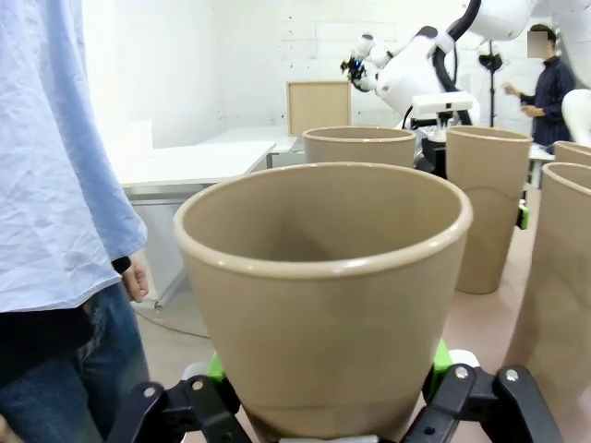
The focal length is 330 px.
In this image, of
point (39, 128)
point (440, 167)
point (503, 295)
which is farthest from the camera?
point (440, 167)

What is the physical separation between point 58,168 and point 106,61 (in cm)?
147.5

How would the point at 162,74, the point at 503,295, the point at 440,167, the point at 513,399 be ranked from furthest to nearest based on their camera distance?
the point at 162,74 → the point at 440,167 → the point at 503,295 → the point at 513,399

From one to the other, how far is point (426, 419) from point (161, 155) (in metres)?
1.358

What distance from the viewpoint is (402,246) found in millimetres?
109

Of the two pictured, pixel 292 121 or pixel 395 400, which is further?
pixel 292 121

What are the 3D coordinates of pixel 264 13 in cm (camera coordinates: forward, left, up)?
(273.6, 30.6, 205.1)

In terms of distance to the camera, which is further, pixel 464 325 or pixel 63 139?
pixel 63 139

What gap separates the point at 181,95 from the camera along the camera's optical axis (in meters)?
2.150

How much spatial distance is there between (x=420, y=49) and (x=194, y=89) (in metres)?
2.285

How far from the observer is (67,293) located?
0.839 feet

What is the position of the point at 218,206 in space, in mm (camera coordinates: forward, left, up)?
(102, 24, 7)

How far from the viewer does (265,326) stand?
2.54 inches

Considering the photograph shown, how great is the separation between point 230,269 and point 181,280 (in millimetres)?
2197

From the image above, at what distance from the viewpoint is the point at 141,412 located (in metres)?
0.079

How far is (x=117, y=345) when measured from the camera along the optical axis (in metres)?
0.418

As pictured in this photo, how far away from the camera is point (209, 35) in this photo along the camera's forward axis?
8.483 ft

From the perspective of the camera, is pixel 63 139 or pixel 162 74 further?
pixel 162 74

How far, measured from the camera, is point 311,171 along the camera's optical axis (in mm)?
117

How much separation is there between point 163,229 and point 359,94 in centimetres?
202.9

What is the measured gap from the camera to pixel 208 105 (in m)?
2.679

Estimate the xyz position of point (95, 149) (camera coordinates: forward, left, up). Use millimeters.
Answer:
(330, 231, 91)

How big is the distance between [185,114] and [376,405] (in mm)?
2456
